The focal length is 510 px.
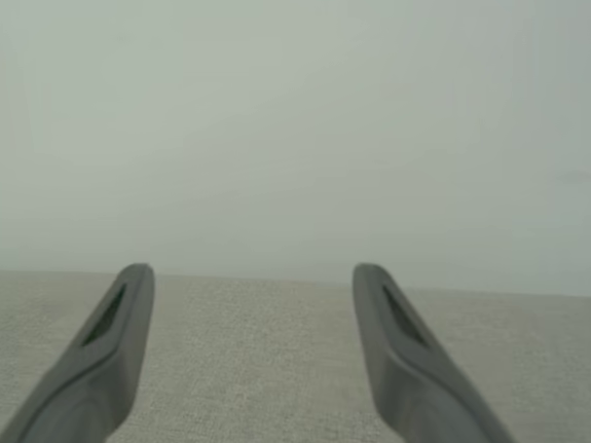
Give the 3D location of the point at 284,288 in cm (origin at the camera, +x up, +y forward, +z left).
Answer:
(-6.6, 49.5, 1.2)

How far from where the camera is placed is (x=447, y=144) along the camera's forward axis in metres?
0.613

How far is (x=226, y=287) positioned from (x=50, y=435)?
0.437m

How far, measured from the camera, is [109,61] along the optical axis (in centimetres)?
65.1

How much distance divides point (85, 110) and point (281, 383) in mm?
515

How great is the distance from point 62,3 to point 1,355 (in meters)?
0.475

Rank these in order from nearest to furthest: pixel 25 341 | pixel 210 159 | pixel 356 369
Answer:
1. pixel 356 369
2. pixel 25 341
3. pixel 210 159

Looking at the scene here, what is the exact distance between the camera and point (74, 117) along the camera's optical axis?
684 millimetres

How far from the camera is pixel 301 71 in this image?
0.614 metres

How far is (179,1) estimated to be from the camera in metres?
0.613

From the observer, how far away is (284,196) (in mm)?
668

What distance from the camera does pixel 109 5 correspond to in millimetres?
627

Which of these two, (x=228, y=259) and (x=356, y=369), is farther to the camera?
(x=228, y=259)

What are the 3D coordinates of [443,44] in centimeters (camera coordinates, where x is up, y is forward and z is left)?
(19.5, 58.1, -16.1)

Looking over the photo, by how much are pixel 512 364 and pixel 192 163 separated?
465 mm

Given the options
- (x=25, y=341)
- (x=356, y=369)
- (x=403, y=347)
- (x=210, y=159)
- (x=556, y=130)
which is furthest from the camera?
(x=210, y=159)

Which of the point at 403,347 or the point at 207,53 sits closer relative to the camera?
the point at 403,347

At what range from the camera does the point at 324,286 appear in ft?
1.656

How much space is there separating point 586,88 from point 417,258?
0.858 ft

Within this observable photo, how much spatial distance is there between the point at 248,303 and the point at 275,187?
242mm

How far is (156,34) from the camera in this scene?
62.9 cm

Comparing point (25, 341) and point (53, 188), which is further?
point (53, 188)

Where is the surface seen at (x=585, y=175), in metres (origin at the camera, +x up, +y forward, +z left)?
(0.052, 0.598, -0.326)
